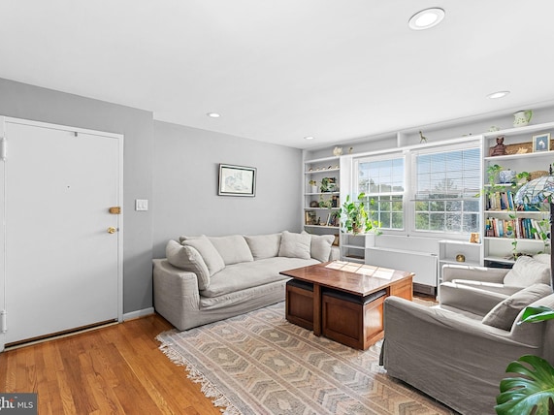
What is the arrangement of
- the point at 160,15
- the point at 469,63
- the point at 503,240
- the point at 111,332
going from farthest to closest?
the point at 503,240, the point at 111,332, the point at 469,63, the point at 160,15

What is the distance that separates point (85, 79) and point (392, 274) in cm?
337

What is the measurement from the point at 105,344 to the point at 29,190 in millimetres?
1534

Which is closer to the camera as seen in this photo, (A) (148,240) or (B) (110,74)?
(B) (110,74)

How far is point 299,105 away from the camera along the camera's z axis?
3144 mm

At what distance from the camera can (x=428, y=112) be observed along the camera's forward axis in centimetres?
339

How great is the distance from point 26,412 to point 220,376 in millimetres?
1153

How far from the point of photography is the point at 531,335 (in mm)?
1436

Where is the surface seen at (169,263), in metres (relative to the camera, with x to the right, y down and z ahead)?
(-1.23, 0.64, 3.34)

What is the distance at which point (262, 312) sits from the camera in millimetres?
3346

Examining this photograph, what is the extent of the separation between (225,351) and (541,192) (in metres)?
2.60

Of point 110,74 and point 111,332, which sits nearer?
point 110,74

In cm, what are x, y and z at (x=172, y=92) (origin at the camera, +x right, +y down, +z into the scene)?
(-101, -111, 283)

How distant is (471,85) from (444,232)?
6.90 ft

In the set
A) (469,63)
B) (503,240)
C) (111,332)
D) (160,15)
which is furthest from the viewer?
(503,240)

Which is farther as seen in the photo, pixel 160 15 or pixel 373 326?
pixel 373 326

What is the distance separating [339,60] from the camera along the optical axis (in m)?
2.17

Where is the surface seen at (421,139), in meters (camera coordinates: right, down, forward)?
(2.05, -0.97, 4.10)

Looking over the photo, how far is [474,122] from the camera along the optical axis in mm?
3669

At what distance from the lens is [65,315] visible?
281 centimetres

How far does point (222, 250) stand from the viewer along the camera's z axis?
392 centimetres

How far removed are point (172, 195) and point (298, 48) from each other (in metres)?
2.59

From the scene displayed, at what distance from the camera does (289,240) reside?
456 cm
